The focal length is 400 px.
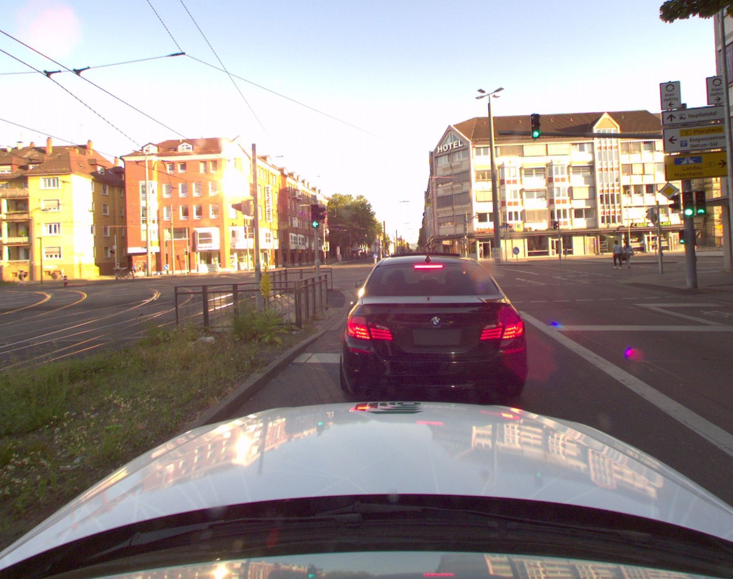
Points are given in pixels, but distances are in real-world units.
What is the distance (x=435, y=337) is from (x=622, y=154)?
63.1 m

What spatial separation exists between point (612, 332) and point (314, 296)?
5.97m

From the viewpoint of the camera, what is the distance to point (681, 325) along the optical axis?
7.40 m

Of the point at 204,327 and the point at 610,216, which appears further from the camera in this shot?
the point at 610,216

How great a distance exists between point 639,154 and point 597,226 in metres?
11.4

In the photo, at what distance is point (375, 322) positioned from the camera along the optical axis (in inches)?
138

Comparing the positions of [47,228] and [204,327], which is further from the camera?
[47,228]

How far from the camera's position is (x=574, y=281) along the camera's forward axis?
685 inches

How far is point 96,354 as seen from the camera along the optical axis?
644 cm

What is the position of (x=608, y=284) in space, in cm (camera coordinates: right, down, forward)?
(952, -22, 1555)

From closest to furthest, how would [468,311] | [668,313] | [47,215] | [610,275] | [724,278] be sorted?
[468,311] → [668,313] → [724,278] → [610,275] → [47,215]

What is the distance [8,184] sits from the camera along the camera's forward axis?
60115 millimetres

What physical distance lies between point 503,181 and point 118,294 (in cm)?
4849

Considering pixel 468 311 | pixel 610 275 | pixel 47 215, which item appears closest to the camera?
pixel 468 311

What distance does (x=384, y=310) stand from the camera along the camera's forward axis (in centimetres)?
357

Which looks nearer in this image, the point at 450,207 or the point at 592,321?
the point at 592,321

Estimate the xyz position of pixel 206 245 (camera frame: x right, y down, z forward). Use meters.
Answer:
(-22.58, -6.34, 57.92)

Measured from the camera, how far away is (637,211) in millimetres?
53573

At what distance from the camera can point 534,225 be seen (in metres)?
54.9

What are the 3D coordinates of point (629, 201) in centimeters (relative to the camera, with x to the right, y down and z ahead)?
(3662, -1200, 5367)

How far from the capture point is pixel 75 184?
5814 cm

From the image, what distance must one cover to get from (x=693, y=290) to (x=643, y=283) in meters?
2.59

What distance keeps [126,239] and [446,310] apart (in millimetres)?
64848
